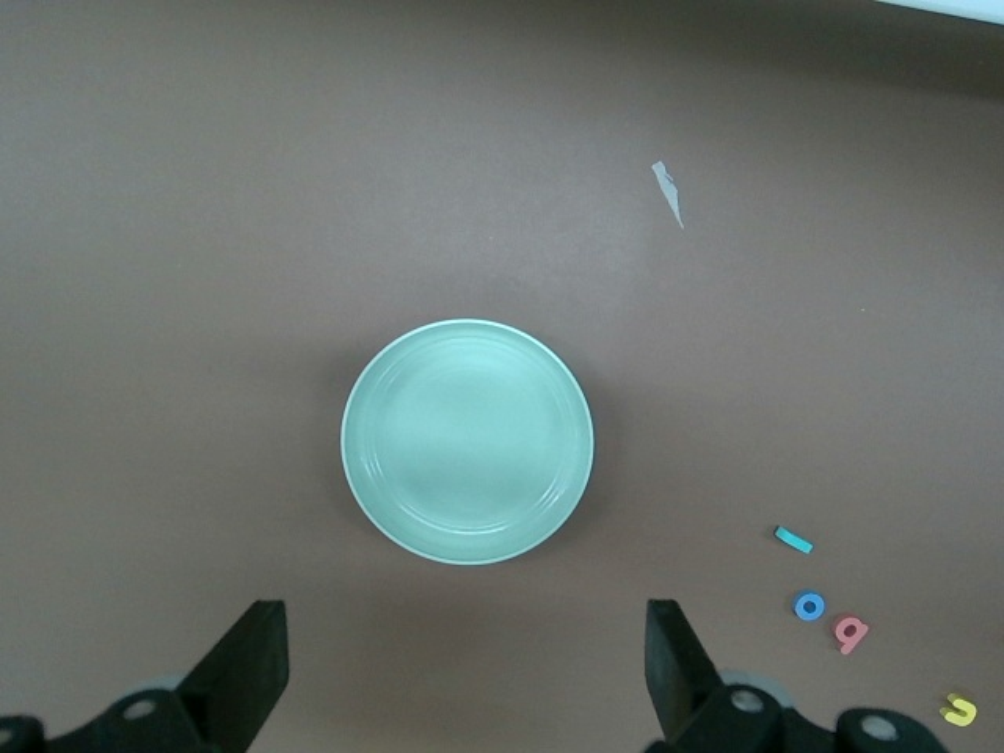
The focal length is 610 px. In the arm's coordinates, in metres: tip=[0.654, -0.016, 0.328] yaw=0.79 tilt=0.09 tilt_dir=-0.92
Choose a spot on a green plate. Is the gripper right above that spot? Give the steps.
Green plate: pixel (468, 424)
Where the gripper would land: (499, 388)
Error right in the picture ~ -0.026 m
Error up in the picture ~ -0.029 m
Picture right, in the arm's axes = (cos(yaw), sin(yaw)) = (cos(0.79), sin(0.79)) = (0.704, 0.710)
Picture up, in the arm's axes = (-sin(yaw), cos(yaw)) = (-0.710, 0.704)
Move = error right * picture right + error up * picture up = -0.026 * (0.704, 0.710) + (-0.029) * (-0.710, 0.704) = (0.002, -0.039) m
Goal = tip + move = (0.654, -0.016) + (0.002, -0.039) = (0.656, -0.055) m
Length of the move = sqrt(0.002**2 + (-0.039)**2) = 0.039 m
Lined up (within 0.02 m)? 0.039 >= 0.02, so no
